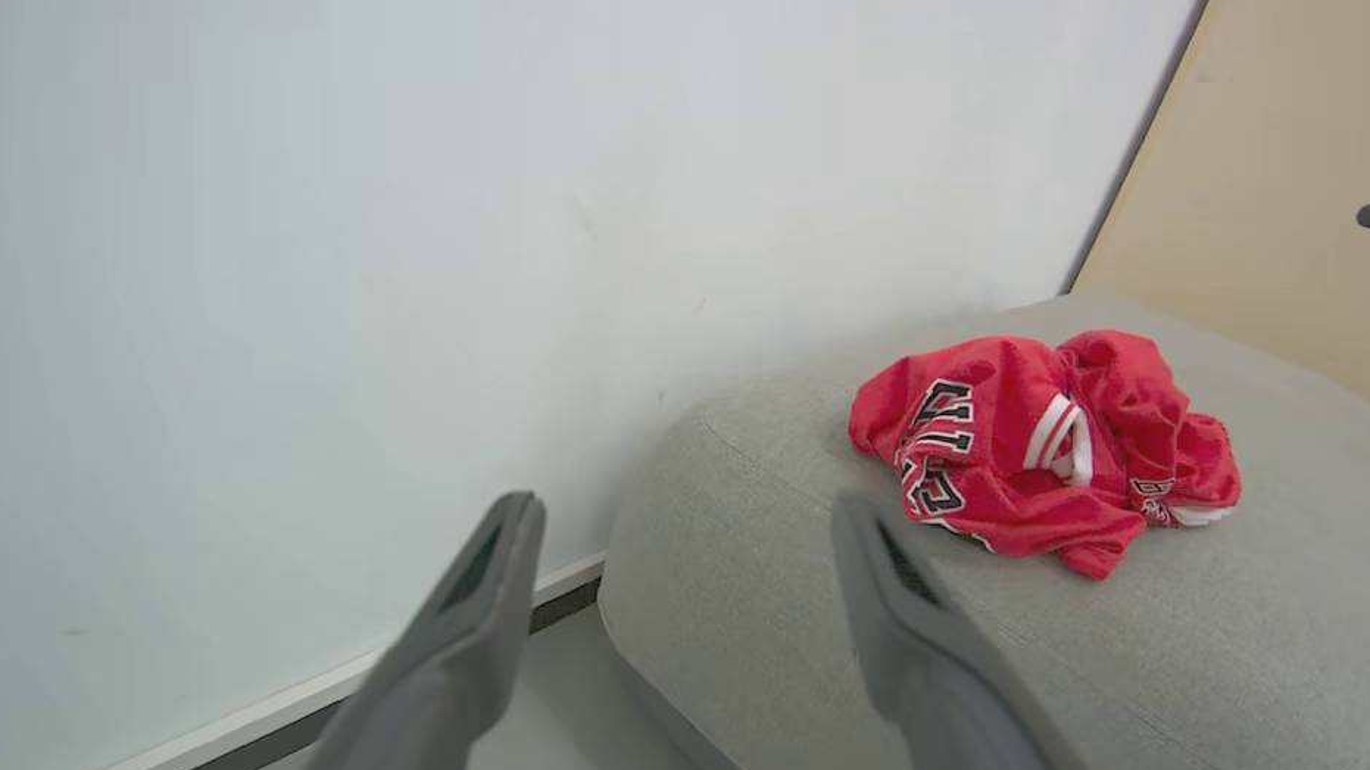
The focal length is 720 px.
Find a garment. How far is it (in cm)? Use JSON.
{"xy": [1051, 448], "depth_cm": 44.2}
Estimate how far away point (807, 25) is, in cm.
61.9
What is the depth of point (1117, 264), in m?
1.33
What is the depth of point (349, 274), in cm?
44.3
